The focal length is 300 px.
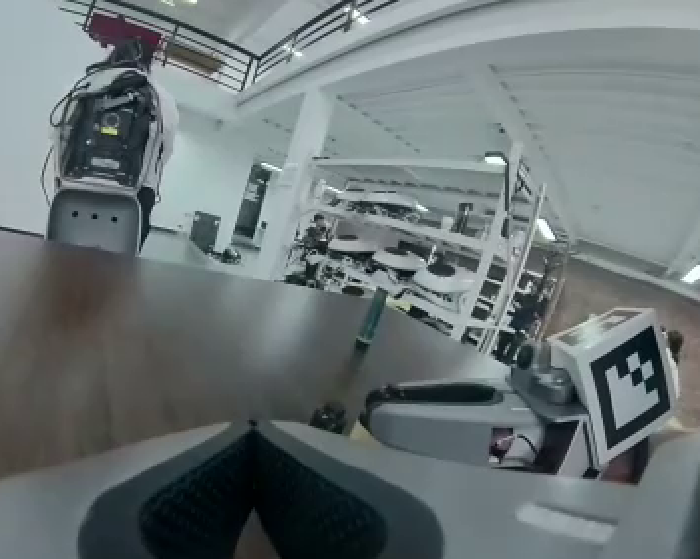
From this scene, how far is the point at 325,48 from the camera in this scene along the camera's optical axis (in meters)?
2.584

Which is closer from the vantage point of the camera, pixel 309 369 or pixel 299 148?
pixel 309 369

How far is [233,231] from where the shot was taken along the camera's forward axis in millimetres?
6021

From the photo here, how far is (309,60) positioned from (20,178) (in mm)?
3294

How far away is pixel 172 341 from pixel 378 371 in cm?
30.0

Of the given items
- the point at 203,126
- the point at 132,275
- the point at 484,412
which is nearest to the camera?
the point at 484,412

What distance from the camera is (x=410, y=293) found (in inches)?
74.39

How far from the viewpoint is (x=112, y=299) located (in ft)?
1.022

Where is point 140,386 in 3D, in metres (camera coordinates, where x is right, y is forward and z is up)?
(-0.167, 0.199, -0.093)

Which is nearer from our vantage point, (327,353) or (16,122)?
(327,353)

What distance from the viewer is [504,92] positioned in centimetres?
237.9

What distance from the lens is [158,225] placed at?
493.4 centimetres

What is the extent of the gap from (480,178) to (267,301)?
1.706 metres

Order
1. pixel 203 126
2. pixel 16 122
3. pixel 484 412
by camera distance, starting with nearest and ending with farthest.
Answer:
1. pixel 484 412
2. pixel 16 122
3. pixel 203 126

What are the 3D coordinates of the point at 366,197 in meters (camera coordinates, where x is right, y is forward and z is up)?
(0.144, 2.342, 0.625)

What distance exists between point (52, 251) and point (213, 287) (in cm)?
31.6

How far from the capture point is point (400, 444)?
0.185 meters

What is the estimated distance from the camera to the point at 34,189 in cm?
186.2

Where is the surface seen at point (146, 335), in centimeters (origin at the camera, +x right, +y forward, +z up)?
(-21.9, 27.5, -6.5)

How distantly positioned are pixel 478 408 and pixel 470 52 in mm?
2331

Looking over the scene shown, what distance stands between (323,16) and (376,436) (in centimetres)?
457.5

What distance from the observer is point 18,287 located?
0.215 m
